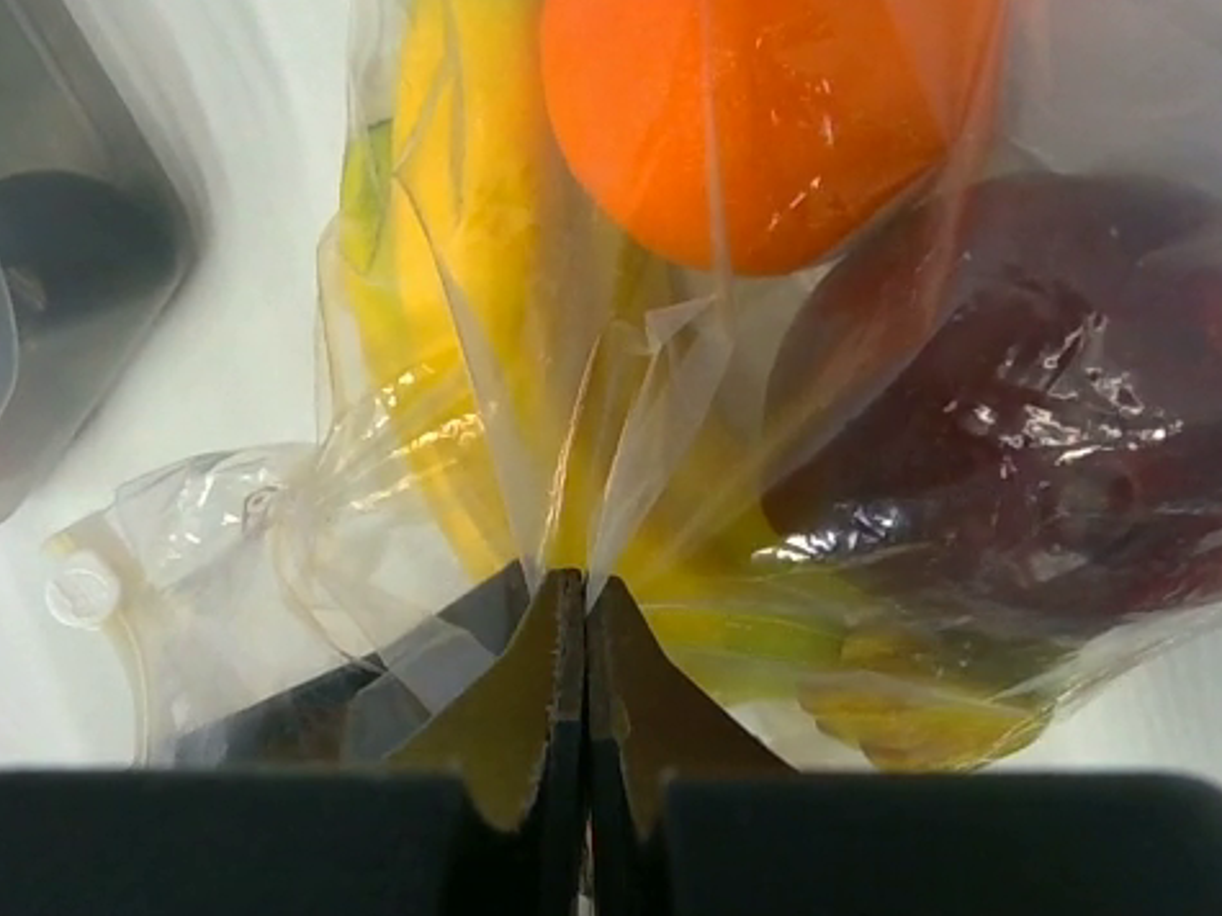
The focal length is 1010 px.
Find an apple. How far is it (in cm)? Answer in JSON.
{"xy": [1053, 392], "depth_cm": 15.8}
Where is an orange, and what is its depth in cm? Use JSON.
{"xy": [773, 24], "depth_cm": 14.7}
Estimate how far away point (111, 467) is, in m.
0.443
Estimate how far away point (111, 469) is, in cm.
44.4
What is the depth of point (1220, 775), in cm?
21.2
